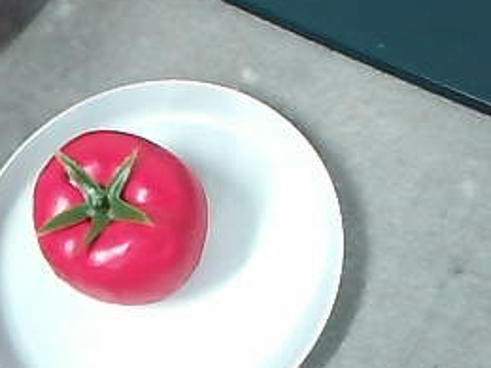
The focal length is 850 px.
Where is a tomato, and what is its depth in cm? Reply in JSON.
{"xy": [119, 206], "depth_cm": 36.6}
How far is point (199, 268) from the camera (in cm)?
40.8
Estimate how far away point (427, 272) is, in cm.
38.2
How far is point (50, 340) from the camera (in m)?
0.412
